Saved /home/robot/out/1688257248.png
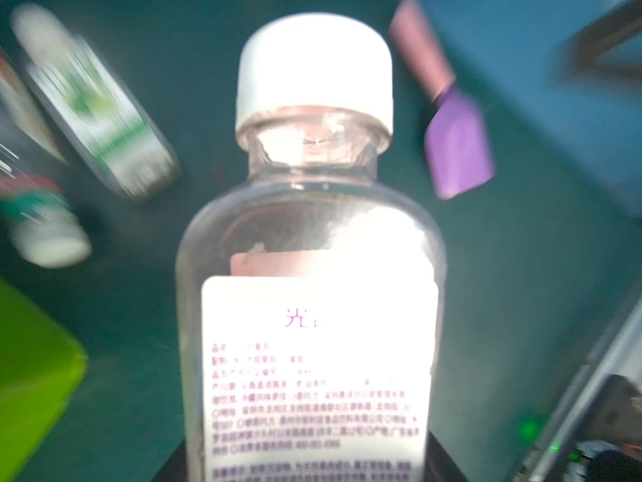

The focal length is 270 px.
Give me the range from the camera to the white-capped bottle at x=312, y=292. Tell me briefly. Maybe 58 mm.
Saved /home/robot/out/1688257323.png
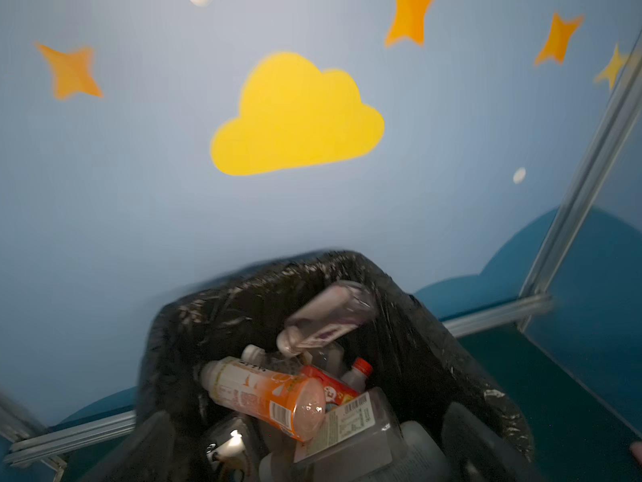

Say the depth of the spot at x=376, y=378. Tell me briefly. Roughly 382 mm.
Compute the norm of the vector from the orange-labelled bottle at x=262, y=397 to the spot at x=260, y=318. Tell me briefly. Somewhere around 107 mm.
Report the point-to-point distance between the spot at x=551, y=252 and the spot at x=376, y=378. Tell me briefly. 547 mm
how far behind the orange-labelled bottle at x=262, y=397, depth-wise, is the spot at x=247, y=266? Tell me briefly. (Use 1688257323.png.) 173 mm farther.
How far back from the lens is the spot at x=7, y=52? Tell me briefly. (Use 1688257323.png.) Approximately 256 mm.
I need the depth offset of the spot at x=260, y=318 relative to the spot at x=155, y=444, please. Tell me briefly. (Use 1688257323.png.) Roughly 291 mm farther from the camera.
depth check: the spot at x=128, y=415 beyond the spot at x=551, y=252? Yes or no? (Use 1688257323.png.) no
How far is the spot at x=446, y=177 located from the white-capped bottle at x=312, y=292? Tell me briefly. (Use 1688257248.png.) I get 298 mm.
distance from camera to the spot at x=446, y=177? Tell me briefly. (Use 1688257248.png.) Looks like 312 mm.
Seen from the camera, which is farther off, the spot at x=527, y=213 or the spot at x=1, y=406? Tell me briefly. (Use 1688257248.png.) It would be the spot at x=527, y=213.
